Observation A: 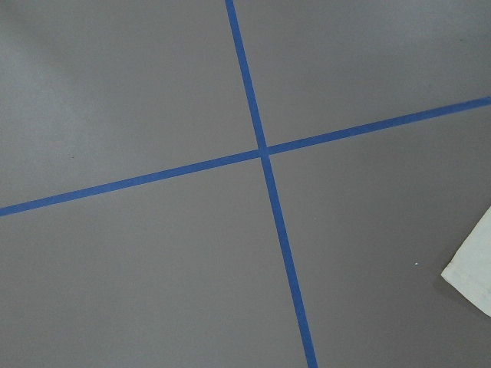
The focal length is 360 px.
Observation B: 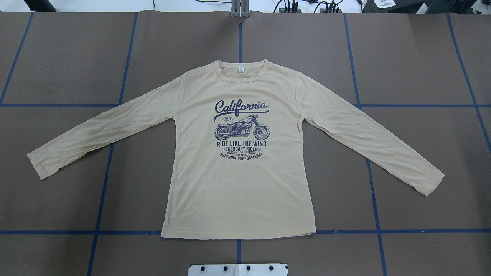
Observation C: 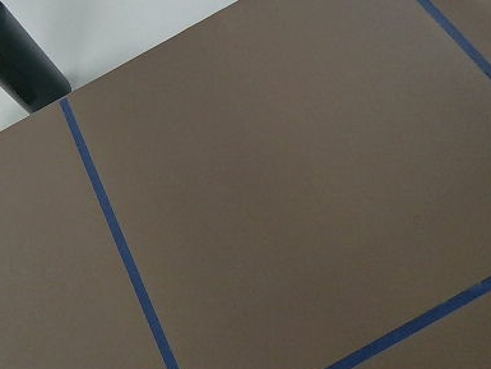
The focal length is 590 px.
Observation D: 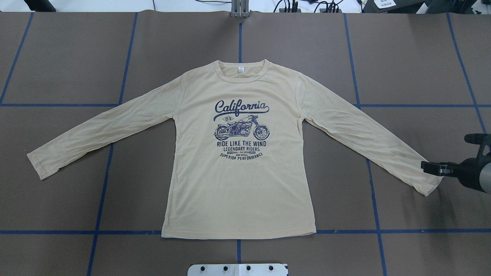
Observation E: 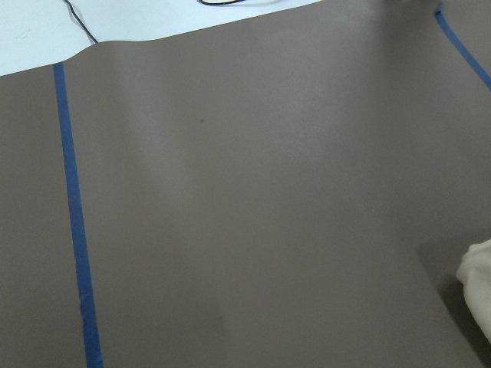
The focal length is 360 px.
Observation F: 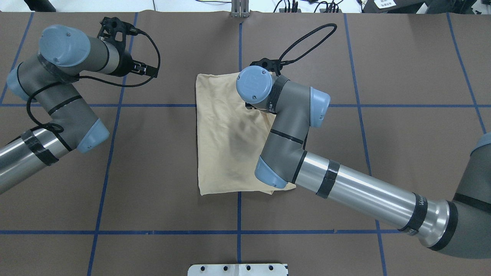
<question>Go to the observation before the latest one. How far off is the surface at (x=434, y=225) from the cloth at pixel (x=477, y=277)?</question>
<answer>4.6 cm.</answer>
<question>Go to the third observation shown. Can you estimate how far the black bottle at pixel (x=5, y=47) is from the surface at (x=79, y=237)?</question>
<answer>24.1 cm.</answer>
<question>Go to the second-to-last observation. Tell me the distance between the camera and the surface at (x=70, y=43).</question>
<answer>51.8 cm.</answer>
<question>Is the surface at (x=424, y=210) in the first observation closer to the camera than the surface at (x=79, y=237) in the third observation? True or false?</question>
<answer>True.</answer>
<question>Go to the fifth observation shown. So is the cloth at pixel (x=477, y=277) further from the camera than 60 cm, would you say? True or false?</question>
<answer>False.</answer>
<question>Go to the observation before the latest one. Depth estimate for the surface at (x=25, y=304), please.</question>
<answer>25.6 cm.</answer>
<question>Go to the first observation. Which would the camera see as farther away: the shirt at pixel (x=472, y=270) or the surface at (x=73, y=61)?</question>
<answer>The surface at (x=73, y=61).</answer>
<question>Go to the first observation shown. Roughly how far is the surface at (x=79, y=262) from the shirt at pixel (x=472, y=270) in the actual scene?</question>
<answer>43.1 cm.</answer>
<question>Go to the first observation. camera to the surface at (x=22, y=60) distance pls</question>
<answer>46.3 cm.</answer>
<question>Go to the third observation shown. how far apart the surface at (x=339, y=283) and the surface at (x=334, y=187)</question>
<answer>9.3 cm.</answer>
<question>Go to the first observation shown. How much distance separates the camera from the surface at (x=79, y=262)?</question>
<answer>41.2 cm.</answer>
